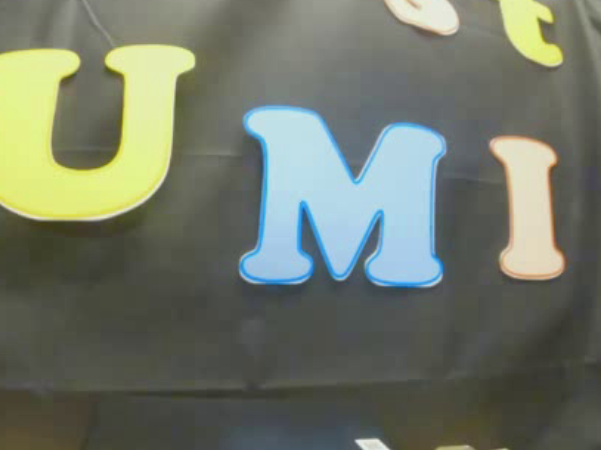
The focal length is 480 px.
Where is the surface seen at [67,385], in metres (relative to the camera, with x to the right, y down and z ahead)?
(-0.345, 0.272, 0.606)

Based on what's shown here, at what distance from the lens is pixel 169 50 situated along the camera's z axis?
702 mm

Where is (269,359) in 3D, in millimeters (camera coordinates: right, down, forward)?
(-43, 233, 700)

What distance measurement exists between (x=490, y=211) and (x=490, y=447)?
1.709ft

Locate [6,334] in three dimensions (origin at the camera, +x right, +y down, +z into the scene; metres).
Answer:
(-0.430, 0.175, 0.580)

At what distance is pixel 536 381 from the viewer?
2.752ft

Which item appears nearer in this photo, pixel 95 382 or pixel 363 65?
pixel 95 382

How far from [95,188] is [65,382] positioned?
34.1 centimetres

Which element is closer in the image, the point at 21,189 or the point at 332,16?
the point at 21,189

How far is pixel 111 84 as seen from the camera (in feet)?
2.243

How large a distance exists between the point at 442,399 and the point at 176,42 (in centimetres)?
82.7

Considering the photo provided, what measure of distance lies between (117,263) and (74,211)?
10.8 cm

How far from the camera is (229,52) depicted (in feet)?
2.414

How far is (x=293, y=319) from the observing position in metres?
0.714

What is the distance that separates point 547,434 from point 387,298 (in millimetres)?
569

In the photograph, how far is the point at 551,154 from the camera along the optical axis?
34.37 inches

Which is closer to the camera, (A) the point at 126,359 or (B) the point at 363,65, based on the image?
(A) the point at 126,359

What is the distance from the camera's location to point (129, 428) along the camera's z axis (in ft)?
1.424

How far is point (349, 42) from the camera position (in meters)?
0.792

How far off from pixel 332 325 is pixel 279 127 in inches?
14.13

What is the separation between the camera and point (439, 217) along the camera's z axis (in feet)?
2.588
